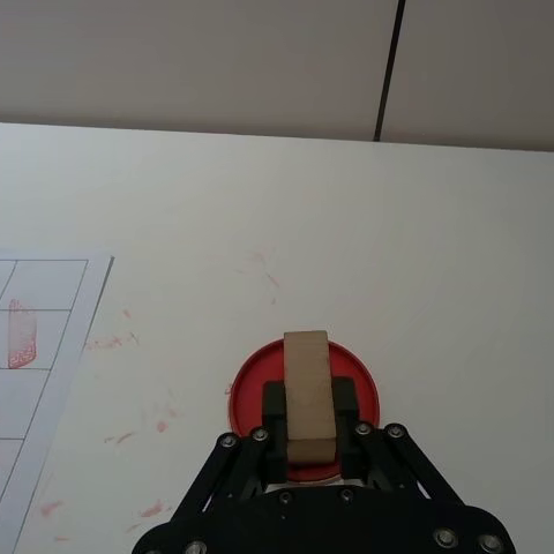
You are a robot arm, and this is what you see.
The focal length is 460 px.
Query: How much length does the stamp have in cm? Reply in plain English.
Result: Based on the photo, the length of the stamp is estimated at 4.8 centimetres.
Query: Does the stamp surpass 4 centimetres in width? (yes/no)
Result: no
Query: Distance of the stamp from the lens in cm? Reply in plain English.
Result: The camera depth at the stamp is 16.9 centimetres.
